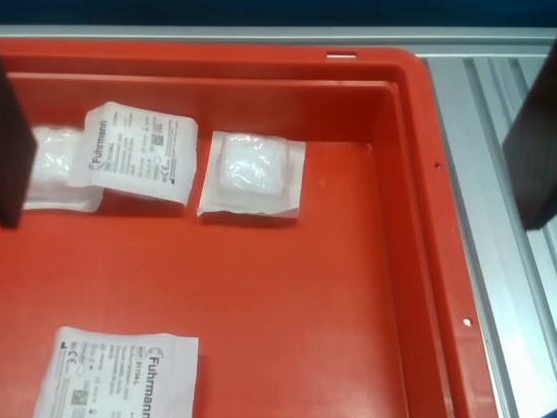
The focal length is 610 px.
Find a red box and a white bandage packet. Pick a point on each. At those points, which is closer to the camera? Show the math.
Red box: at (343, 368), depth ≈ 39.1 cm
White bandage packet: at (116, 394), depth ≈ 34.5 cm
Compare the depths: 34.5 < 39.1
Answer: white bandage packet
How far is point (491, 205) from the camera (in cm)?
46.1
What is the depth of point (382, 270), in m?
0.428
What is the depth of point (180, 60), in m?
0.416
